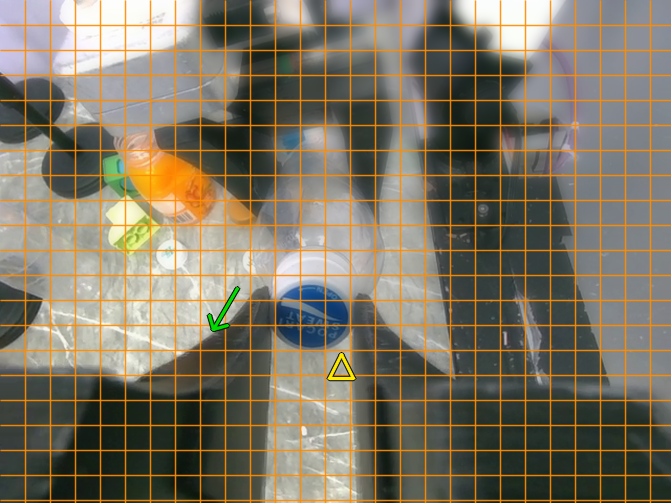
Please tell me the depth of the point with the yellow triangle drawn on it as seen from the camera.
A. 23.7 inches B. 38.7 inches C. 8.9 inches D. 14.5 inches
D
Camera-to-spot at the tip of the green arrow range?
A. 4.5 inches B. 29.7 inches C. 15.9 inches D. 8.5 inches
C
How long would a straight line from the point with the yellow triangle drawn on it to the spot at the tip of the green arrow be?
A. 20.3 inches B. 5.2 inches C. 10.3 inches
B
